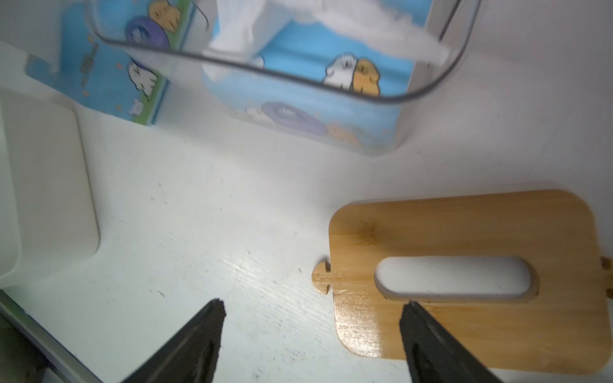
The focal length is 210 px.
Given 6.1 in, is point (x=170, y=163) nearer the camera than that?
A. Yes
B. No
B.
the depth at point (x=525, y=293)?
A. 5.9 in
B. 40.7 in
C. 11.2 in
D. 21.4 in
A.
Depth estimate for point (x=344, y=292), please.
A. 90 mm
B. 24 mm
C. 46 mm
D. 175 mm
D.
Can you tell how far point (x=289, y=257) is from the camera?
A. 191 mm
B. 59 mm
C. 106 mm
A.
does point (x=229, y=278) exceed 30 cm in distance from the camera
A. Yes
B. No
B.
